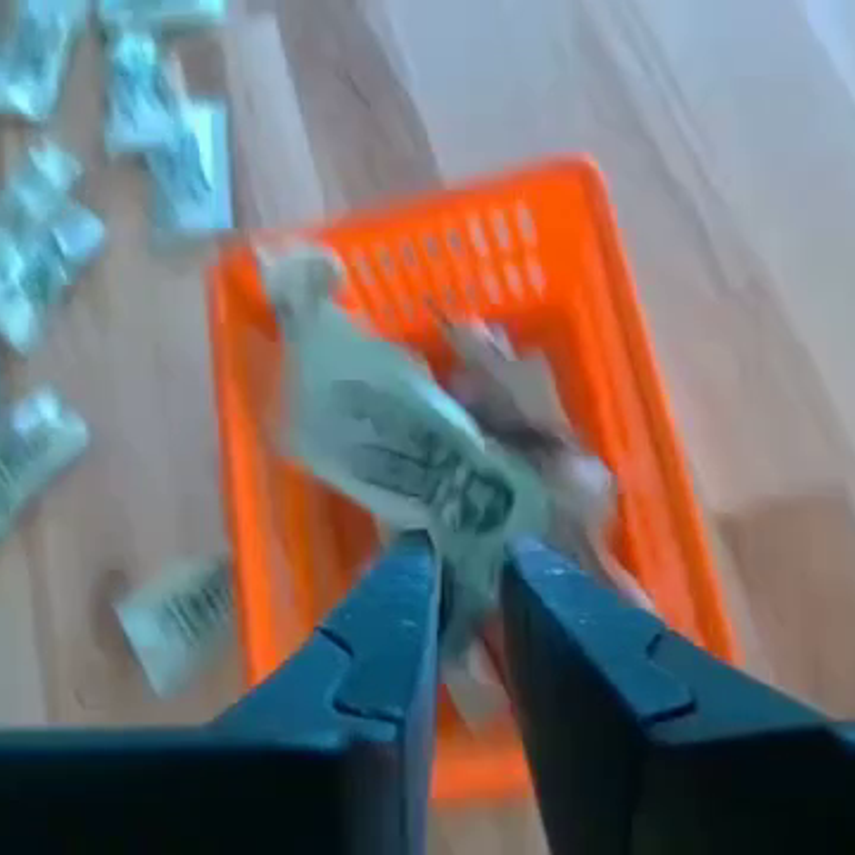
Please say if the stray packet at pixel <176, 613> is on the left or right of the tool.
The stray packet at pixel <176, 613>? left.
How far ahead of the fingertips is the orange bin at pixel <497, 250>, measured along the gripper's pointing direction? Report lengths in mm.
Approx. 139 millimeters.
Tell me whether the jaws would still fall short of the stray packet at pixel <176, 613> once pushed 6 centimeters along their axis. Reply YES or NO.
YES
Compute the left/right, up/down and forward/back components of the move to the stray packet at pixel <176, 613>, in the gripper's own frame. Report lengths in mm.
Move the gripper 86 millimeters left, 91 millimeters down and 124 millimeters forward.
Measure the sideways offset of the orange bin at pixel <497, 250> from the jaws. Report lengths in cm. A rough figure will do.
Best guess: 2 centimeters right.
